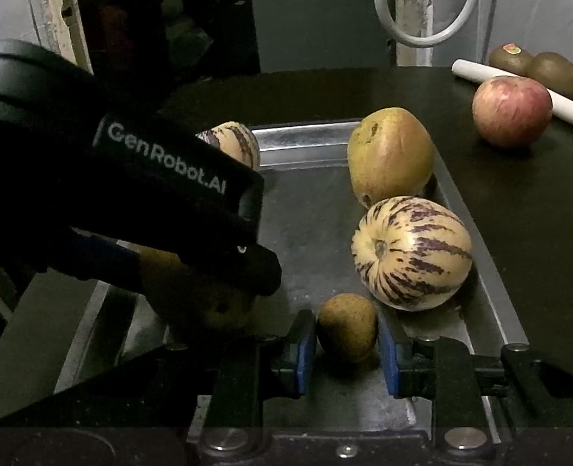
the spot at pixel column 204, row 118 depth value:
16.4 inches
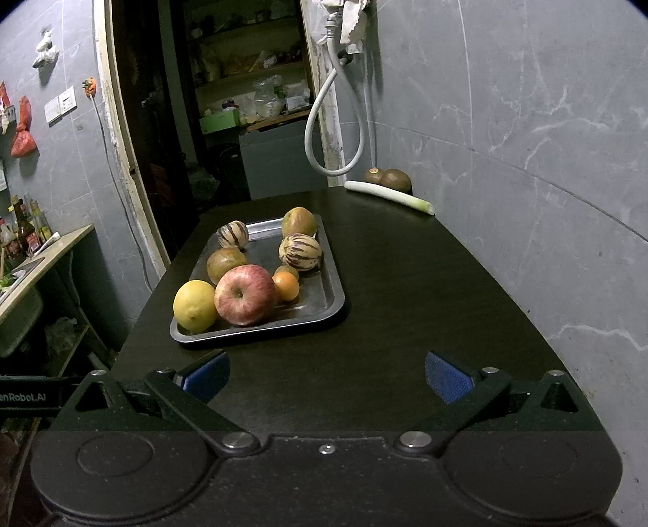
the spot at pixel column 135, row 201 depth value:
37.1 inches
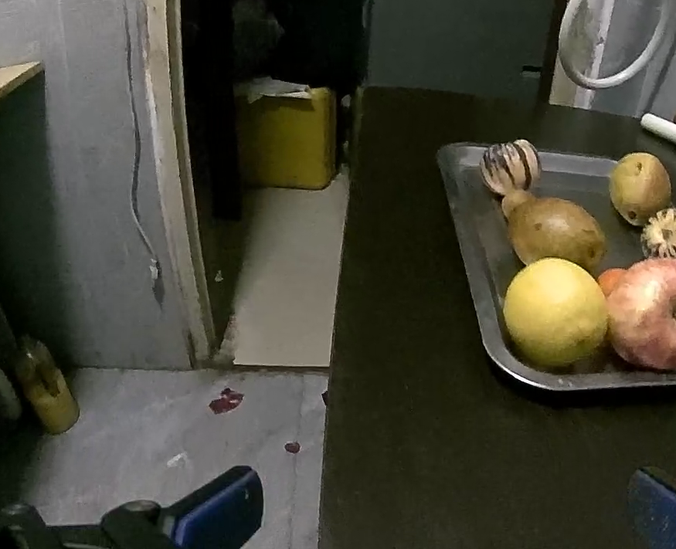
the spot at pixel column 358, row 414 depth value:
11.1 inches
